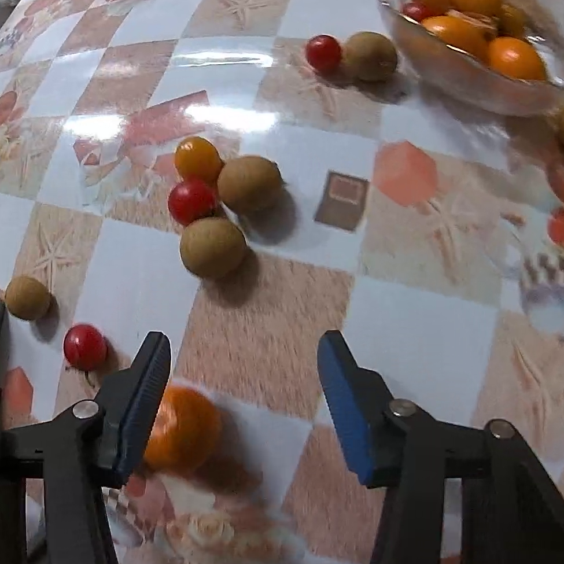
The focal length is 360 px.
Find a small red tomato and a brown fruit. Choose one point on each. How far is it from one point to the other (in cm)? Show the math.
Small red tomato: pixel (191, 199), depth ≈ 15.1 cm
Brown fruit: pixel (249, 183), depth ≈ 14.2 cm
Difference in the image plane ≈ 2.5 cm
Depth difference = 15.1 − 14.2 = 0.9 cm
Straight-line distance = √(difference in the image plane² + depth difference²) = √(2.5² + 0.9²) = 2.7 cm
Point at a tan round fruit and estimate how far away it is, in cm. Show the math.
Location: (214, 246)
Edges: (181, 255), (244, 239)
Size in the image = √((244 − 181)² + (255 − 239)²) = 65 px
Physical size ≈ 2.6 cm
Distance = focal length × physical size / size in the image = 360 × 2.6 / 65 = 14.4 cm
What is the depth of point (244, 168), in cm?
14.2
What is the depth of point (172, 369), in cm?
15.4
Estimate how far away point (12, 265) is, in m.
0.200
